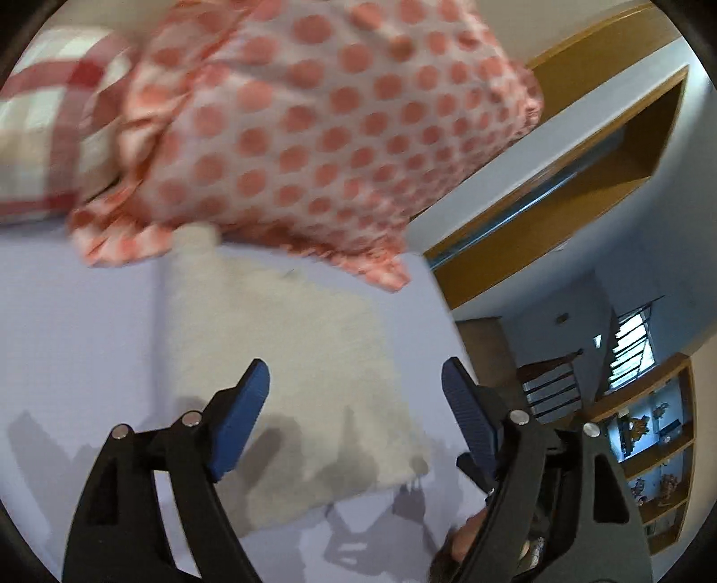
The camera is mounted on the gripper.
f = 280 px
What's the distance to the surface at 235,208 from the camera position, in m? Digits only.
0.238

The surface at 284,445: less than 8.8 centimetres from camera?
No.

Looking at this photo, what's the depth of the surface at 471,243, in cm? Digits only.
164.8

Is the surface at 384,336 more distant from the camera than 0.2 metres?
Yes.

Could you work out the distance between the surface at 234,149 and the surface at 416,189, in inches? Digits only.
9.9

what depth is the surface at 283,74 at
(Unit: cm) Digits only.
15.5

